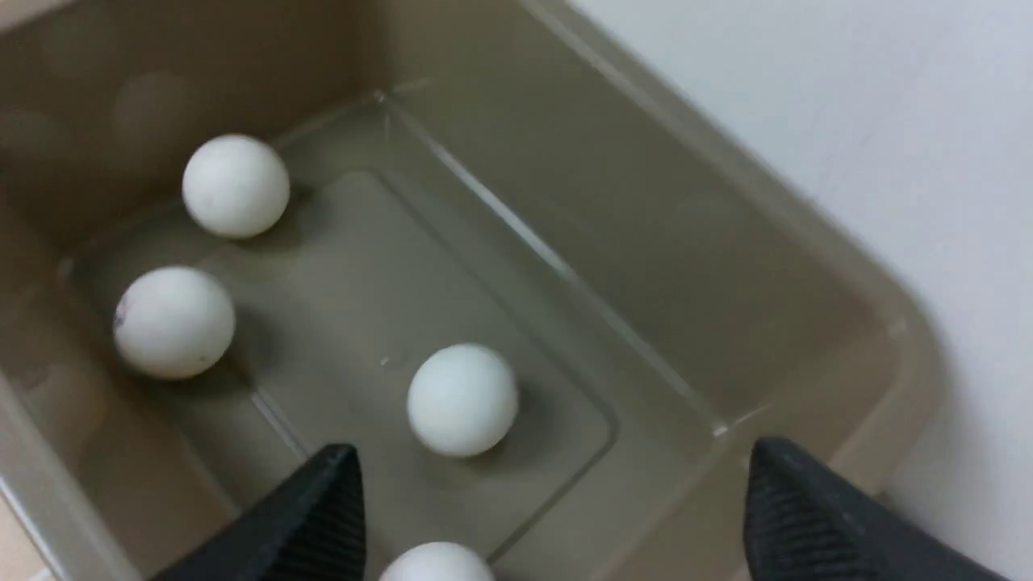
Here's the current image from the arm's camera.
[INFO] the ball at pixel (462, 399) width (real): 1.7 inches
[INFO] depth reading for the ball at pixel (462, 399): 10.4 inches
